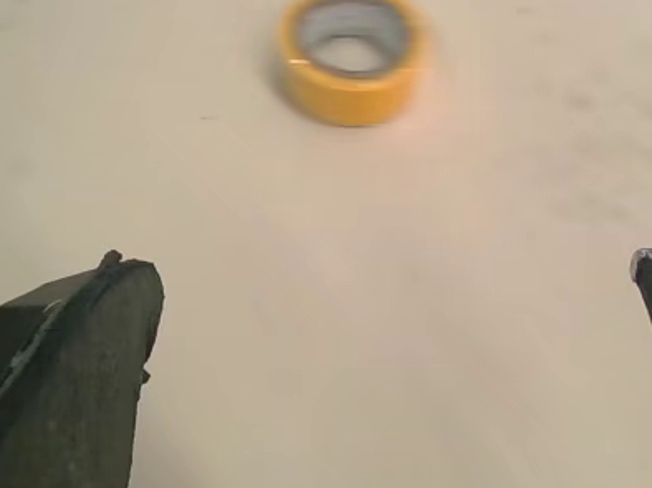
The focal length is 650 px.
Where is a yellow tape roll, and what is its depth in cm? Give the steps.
Pixel: (341, 95)
Edge pixels: (282, 54), (426, 54)
Apparent span = 426 - 282 = 144 px
True span: about 4.4 cm
Depth = focal length * true span / apparent span = 650 * 4.4 / 144 = 19.9 cm
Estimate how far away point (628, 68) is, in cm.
22.3
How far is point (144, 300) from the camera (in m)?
0.096
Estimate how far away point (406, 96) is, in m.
0.202
